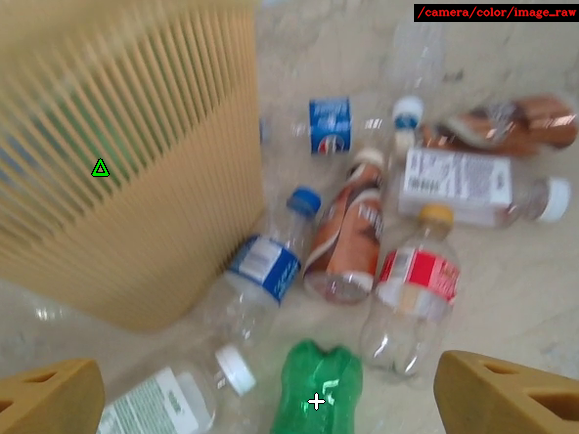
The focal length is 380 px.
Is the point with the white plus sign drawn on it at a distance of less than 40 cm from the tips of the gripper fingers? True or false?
True.

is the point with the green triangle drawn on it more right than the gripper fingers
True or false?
False.

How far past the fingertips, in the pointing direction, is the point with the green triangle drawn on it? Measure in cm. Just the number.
9.4

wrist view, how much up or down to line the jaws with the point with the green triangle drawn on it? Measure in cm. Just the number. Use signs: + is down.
-2.4

